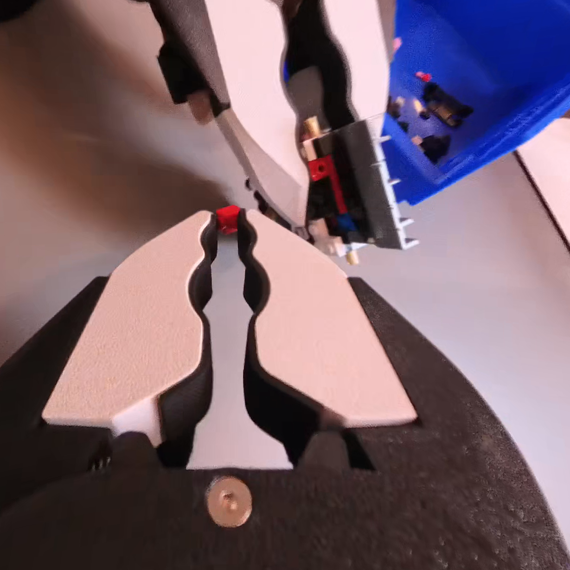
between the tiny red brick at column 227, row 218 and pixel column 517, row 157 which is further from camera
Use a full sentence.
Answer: Of the tiny red brick at column 227, row 218 and pixel column 517, row 157, the one sitting further away is pixel column 517, row 157.
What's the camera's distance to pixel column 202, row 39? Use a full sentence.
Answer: Along the camera's viewing axis, pixel column 202, row 39 is 11.3 centimeters out.
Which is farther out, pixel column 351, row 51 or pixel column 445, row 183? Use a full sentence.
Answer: Of the pair pixel column 351, row 51 and pixel column 445, row 183, the one farther out is pixel column 445, row 183.
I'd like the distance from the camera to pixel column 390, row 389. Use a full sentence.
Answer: Looking through the camera, pixel column 390, row 389 is about 7.5 centimeters away.
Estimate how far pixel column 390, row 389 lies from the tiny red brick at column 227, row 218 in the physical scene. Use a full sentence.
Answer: As the crow flies, the tiny red brick at column 227, row 218 to pixel column 390, row 389 is 9.2 centimeters.
